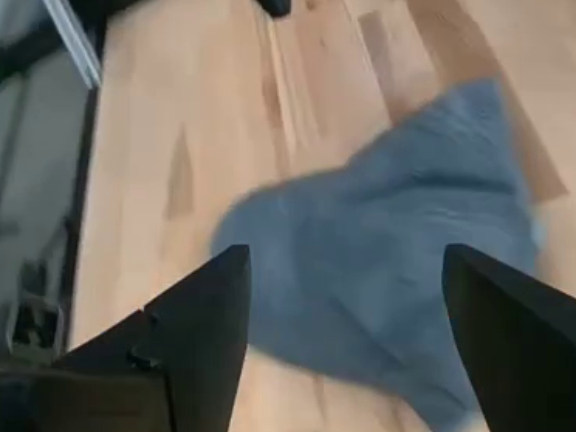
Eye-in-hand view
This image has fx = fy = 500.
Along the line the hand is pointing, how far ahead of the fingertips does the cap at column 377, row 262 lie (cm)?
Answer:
13.7 cm in the pointing direction.
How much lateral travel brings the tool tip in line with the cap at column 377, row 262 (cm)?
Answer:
2.6 cm to the right, approximately.
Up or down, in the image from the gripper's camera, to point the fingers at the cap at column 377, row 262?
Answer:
Head down to aim at the cap at column 377, row 262.
